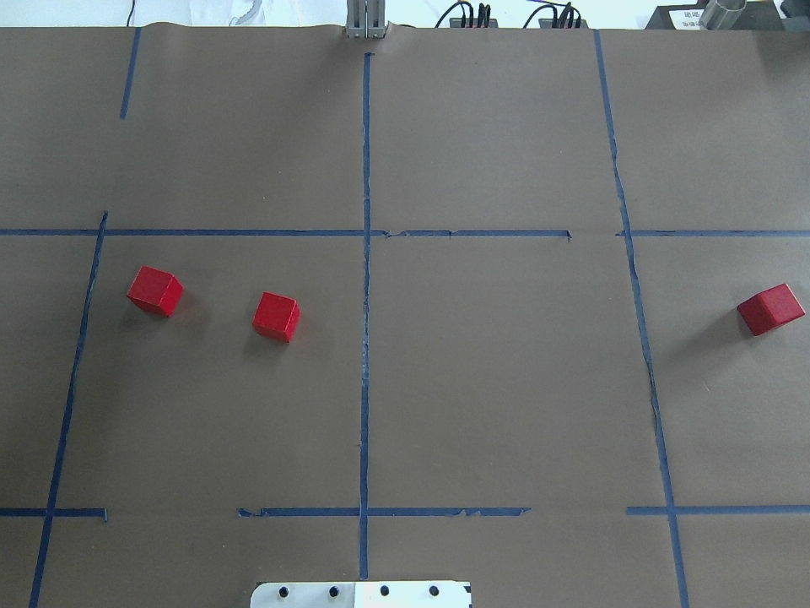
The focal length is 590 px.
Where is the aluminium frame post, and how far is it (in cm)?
(365, 19), 99.2 cm
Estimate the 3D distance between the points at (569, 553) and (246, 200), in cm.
67.5
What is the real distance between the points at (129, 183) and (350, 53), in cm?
43.0
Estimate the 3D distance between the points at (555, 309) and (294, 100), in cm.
54.2
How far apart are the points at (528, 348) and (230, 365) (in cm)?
41.9
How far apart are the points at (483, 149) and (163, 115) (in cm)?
52.8
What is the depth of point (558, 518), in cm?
75.7
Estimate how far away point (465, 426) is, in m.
0.795
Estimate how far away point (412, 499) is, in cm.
76.2
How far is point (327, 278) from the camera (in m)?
0.870
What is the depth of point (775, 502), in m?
0.764
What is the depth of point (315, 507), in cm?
75.8
